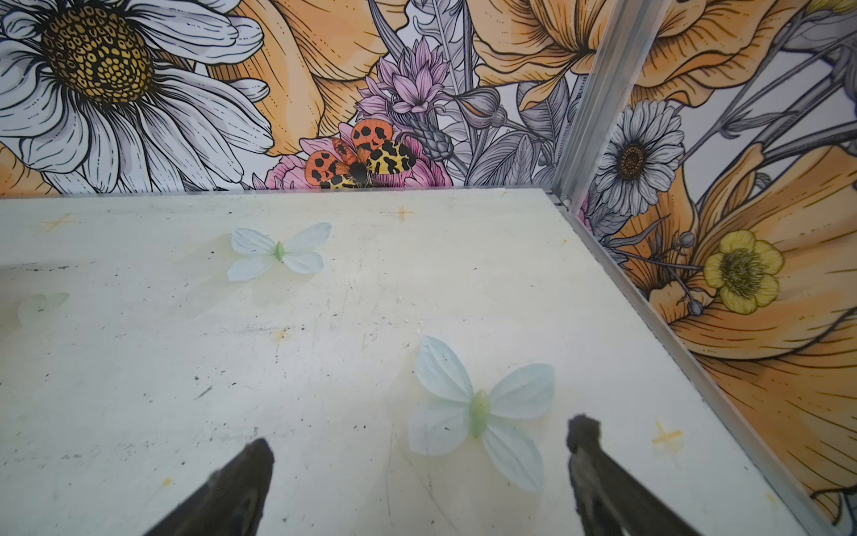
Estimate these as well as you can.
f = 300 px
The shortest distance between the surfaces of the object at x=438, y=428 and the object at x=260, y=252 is 13.0 centimetres.
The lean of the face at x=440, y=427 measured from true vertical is 89°.
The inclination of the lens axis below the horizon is 42°.
